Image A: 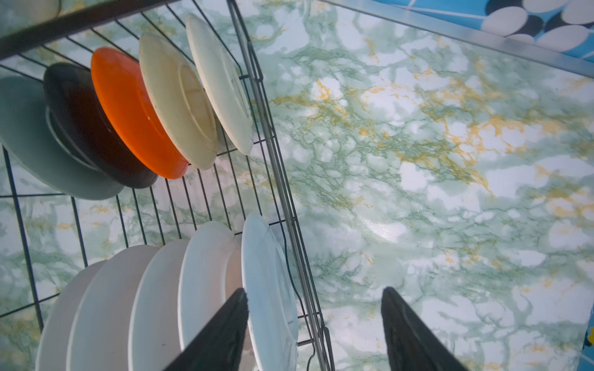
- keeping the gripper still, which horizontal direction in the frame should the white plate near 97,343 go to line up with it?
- Right.
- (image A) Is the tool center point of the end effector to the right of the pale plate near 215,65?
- Yes.
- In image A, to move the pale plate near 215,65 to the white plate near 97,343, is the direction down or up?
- Down.
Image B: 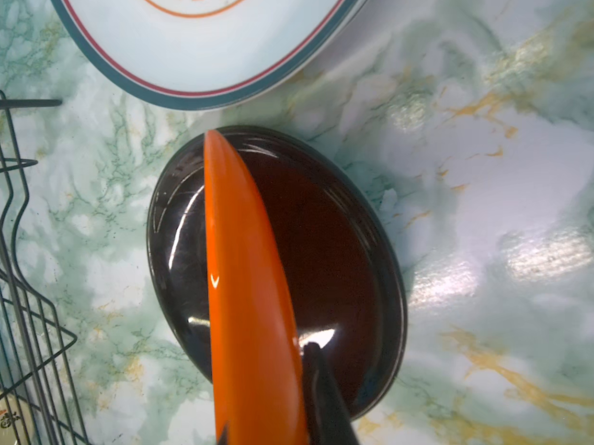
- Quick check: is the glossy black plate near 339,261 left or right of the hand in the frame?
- Right.
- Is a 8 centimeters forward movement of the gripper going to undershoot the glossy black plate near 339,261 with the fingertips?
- No.
